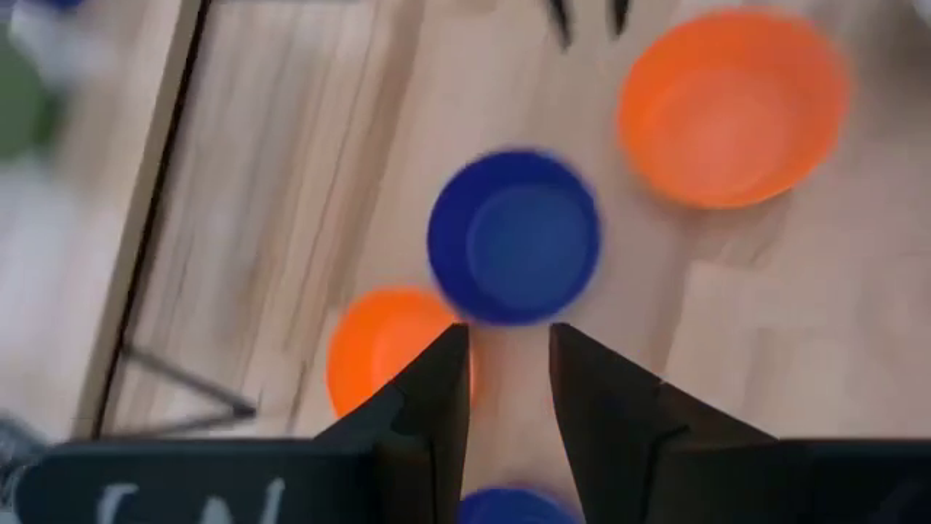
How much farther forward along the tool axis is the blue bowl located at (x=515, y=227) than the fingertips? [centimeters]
24.6 cm
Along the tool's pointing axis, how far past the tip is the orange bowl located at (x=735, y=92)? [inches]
9.0 in
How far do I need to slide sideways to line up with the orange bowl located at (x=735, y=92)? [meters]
0.162 m to the right
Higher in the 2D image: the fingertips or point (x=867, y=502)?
the fingertips
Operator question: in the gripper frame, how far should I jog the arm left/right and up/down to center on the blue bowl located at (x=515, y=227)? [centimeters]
2.4 cm to the right / 3.7 cm down
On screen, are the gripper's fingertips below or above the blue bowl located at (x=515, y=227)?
below
